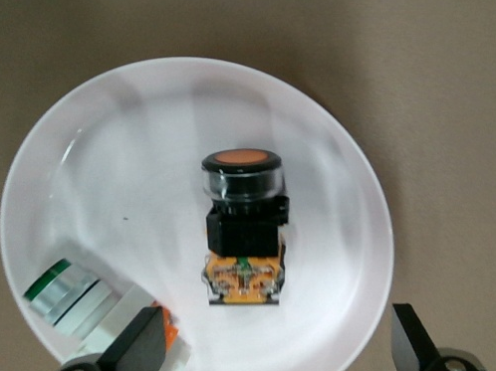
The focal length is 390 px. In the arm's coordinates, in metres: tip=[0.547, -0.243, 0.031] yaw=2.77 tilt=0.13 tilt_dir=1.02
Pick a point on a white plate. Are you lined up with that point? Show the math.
White plate: at (321, 230)
Spot straight below the gripper: (279, 297)
Error right in the image ≈ 0.020 m
Error up in the image ≈ 0.024 m
Image right, in the arm's axes = (cos(yaw), sin(yaw)) = (cos(2.77), sin(2.77)) = (-0.932, 0.363)
Image up, in the arm's axes = (-sin(yaw), cos(yaw)) = (-0.363, -0.932)
Move = error right × image right + error up × image up = 0.020 × (-0.932, 0.363) + 0.024 × (-0.363, -0.932) = (-0.027, -0.015) m
Target = tip + move = (0.547, -0.243) + (-0.027, -0.015) = (0.520, -0.258) m
Length of the move = √((-0.027)² + (-0.015)²) = 0.031 m
Lined up (within 0.02 m)? 0.031 ≥ 0.02, so no
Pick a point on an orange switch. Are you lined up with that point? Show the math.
Orange switch: at (244, 220)
Spot straight below the gripper: (279, 297)
Error right in the image ≈ -0.013 m
Error up in the image ≈ 0.039 m
Image right, in the arm's axes = (cos(yaw), sin(yaw)) = (cos(2.77), sin(2.77)) = (-0.932, 0.363)
Image up, in the arm's axes = (-sin(yaw), cos(yaw)) = (-0.363, -0.932)
Move = error right × image right + error up × image up = -0.013 × (-0.932, 0.363) + 0.039 × (-0.363, -0.932) = (-0.002, -0.041) m
Target = tip + move = (0.547, -0.243) + (-0.002, -0.041) = (0.545, -0.284) m
Length of the move = √((-0.002)² + (-0.041)²) = 0.041 m
Lined up (within 0.02 m)? 0.041 ≥ 0.02, so no
